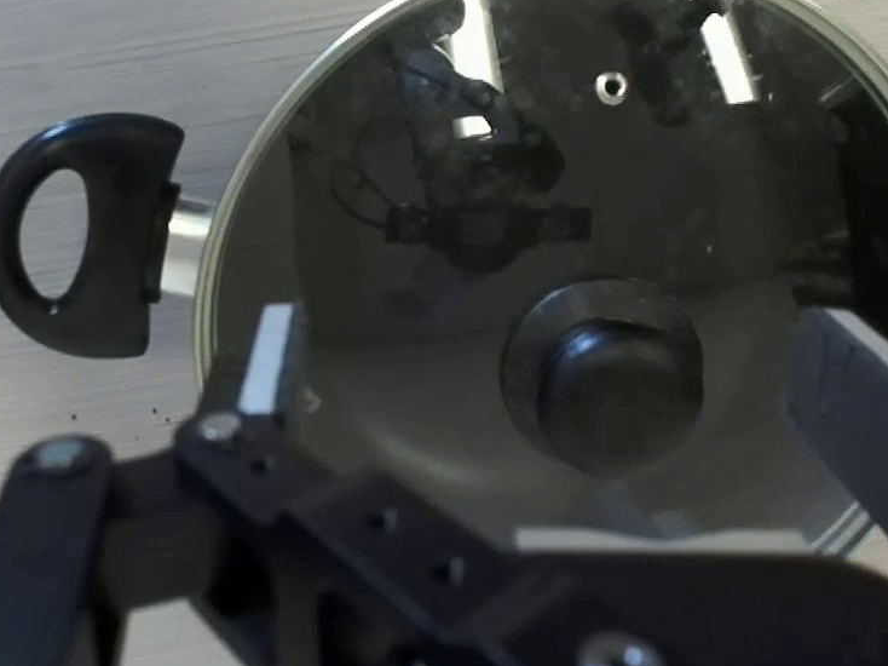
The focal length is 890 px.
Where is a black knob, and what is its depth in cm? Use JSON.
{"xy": [626, 394], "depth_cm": 25.5}
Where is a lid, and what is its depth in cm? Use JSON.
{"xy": [583, 200], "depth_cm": 28.1}
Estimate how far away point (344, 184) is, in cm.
28.4
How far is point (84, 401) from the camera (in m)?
0.411
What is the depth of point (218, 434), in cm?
11.3
